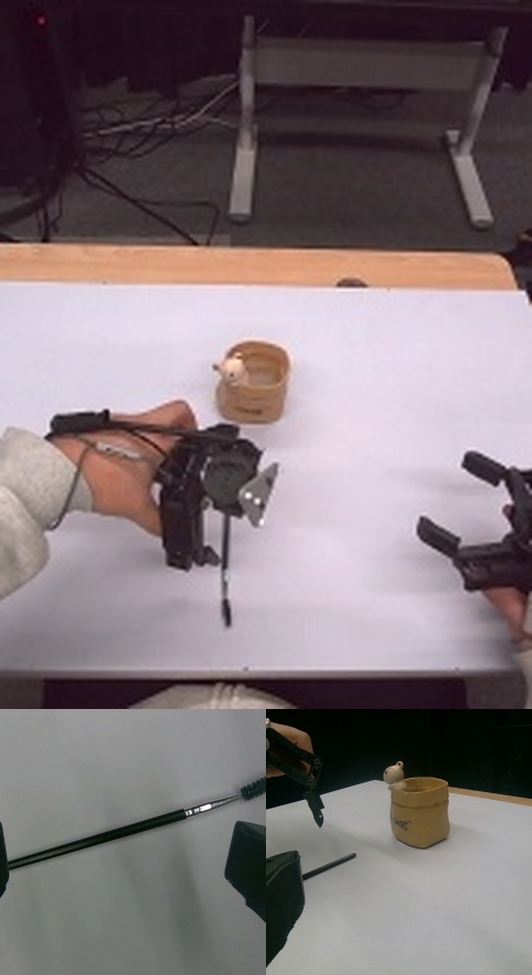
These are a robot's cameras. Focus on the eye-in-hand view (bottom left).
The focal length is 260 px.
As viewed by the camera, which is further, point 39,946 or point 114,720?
point 39,946

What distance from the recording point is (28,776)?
143mm

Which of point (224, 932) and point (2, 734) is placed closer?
point (2, 734)

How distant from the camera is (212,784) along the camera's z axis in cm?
14.6

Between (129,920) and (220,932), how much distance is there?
0.06 meters

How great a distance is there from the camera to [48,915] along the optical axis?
0.516 feet

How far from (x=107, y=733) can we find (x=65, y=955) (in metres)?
0.14

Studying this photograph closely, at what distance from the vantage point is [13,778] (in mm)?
143

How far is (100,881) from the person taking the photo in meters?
0.15

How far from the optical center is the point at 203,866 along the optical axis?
0.502 feet

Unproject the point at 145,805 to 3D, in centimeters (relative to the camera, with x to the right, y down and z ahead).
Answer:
(0.7, -2.1, 14.7)

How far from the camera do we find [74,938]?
160mm

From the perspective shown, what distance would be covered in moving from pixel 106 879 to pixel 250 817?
8.8cm

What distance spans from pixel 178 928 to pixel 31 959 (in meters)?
0.10

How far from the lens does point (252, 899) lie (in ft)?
0.30

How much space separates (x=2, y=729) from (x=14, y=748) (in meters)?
0.01

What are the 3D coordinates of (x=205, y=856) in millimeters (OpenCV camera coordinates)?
(41, 8, 152)

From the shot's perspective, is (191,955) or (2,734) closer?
(2,734)

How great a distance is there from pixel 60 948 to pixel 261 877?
0.13 metres

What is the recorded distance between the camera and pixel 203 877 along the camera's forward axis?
154 mm

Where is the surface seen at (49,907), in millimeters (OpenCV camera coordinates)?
(-53, 42, 156)
